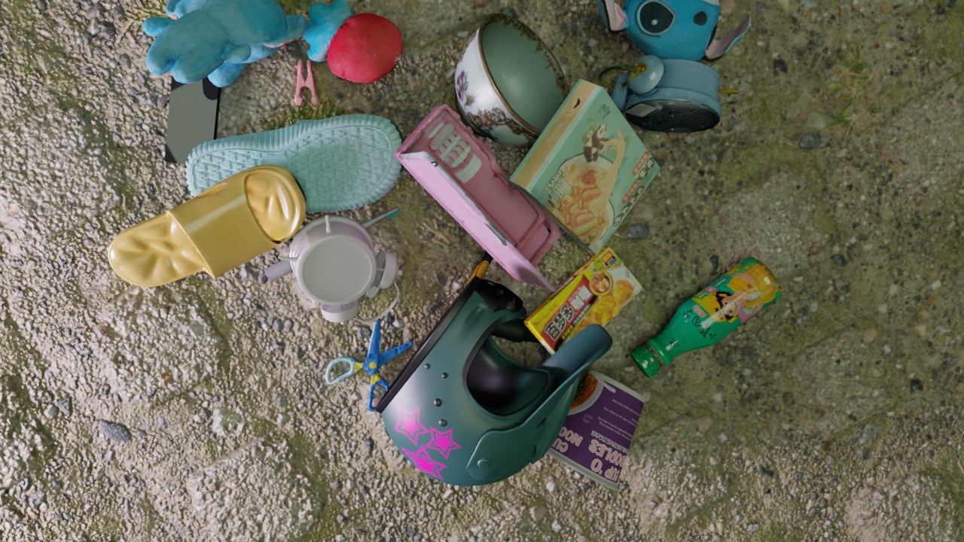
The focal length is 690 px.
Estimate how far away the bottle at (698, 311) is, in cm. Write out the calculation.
Edges: (638, 366), (770, 271)
True size parallel to the image plane ≈ 21.8 cm
Apparent size = √((770 − 638)² + (366 − 271)²) = 163 px
Depth = focal length × true size ÷ apparent size = 690 × 21.8 ÷ 163 = 92.3 cm
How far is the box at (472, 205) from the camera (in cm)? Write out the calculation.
Edges: (410, 133), (553, 289)
True size parallel to the image plane ≈ 25.1 cm
Apparent size = √((553 − 410)² + (289 − 133)²) = 212 px
Depth = focal length × true size ÷ apparent size = 690 × 25.1 ÷ 212 = 81.7 cm
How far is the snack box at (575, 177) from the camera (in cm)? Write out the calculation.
Edges: (624, 116), (552, 218)
True size parallel to the image plane ≈ 15.2 cm
Apparent size = √((624 − 552)² + (218 − 116)²) = 125 px
Depth = focal length × true size ÷ apparent size = 690 × 15.2 ÷ 125 = 83.9 cm
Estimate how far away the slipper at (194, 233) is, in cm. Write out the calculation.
Edges: (119, 277), (299, 185)
True size parallel to the image plane ≈ 23.9 cm
Apparent size = √((299 − 119)² + (277 − 185)²) = 202 px
Depth = focal length × true size ÷ apparent size = 690 × 23.9 ÷ 202 = 81.6 cm
